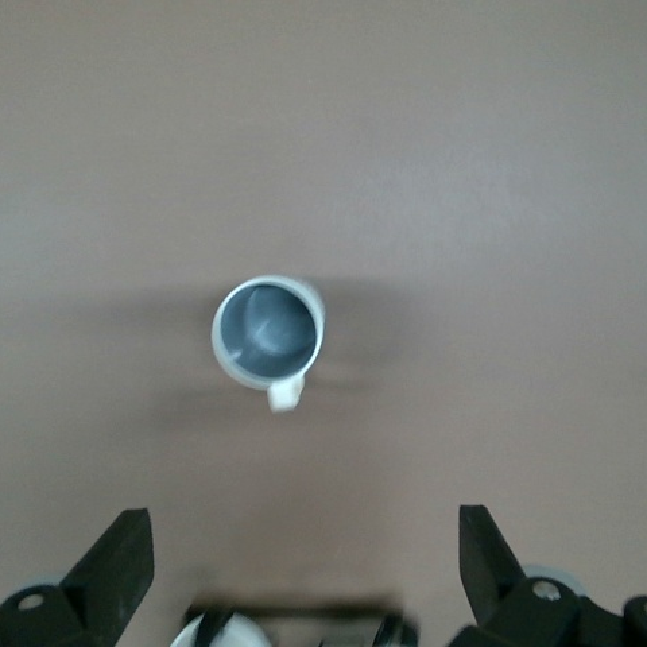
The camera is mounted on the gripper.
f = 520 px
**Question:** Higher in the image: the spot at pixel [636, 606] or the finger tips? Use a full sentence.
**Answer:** In the image, the finger tips appear higher than the spot at pixel [636, 606].

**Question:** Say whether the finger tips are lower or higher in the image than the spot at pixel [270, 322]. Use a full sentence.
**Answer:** In the image, the finger tips appear lower than the spot at pixel [270, 322].

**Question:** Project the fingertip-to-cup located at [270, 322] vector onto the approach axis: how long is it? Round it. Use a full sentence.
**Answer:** Looking down the gripper's axis, the fingertips are behind the cup located at [270, 322] by 32 cm.

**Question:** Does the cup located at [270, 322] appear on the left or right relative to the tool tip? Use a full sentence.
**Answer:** Compared with the jaws, the cup located at [270, 322] is off to the left.

